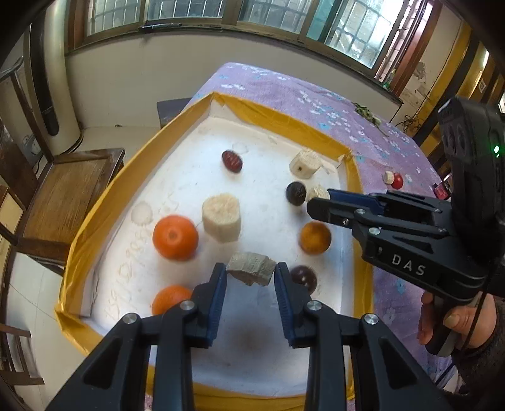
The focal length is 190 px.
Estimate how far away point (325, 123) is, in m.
0.369
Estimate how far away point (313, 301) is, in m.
0.078
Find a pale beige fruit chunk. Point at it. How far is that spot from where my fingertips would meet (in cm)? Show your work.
Where the fingertips would meet: at (248, 268), depth ≈ 13.1 cm
Pale beige fruit chunk: at (251, 268), depth ≈ 10.6 cm
Ahead = object depth - fingertip depth = 10.6 - 13.1 = -2.5 cm
Right of the fingertips ≈ 0.1 cm
Down from the fingertips ≈ -0.7 cm
Distance = √(ahead² + right² + down²) = √((-2.5)² + 0.1² + (-0.7)²) = 2.6 cm
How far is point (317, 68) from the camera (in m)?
0.921
